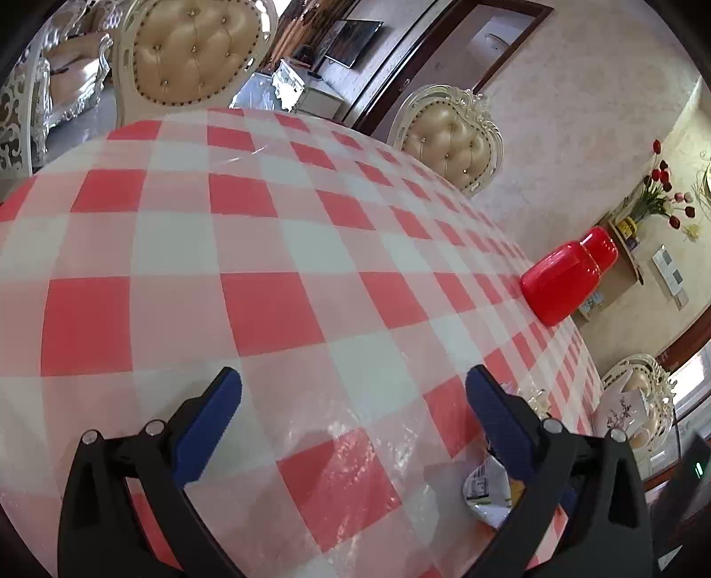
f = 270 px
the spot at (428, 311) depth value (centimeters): 25.5
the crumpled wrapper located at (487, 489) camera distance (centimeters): 12.6
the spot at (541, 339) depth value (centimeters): 41.7
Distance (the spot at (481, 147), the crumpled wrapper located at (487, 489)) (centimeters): 125.8
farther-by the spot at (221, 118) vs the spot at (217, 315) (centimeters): 13.4
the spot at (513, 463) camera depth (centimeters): 6.4
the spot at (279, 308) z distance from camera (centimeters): 16.5
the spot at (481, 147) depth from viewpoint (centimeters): 100.1
